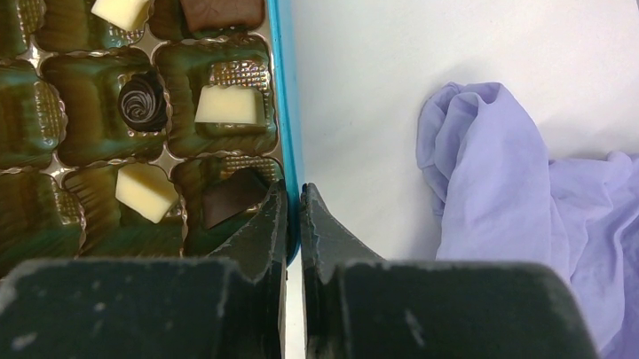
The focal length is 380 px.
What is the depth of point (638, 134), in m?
0.338
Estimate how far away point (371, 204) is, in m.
0.271
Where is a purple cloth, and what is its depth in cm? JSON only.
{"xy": [573, 214], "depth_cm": 22.8}
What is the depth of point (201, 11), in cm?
15.2
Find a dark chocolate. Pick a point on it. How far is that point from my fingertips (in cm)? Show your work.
Where the fingertips would meet: at (294, 190), depth ≈ 15.0 cm
Dark chocolate: at (233, 194), depth ≈ 15.8 cm
Ahead = object depth - fingertip depth = 15.8 - 15.0 = 0.8 cm
Right of the fingertips ≈ -2.5 cm
Down from the fingertips ≈ 0.3 cm
Straight-line distance = √(ahead² + right² + down²) = √(0.8² + (-2.5)² + 0.3²) = 2.6 cm
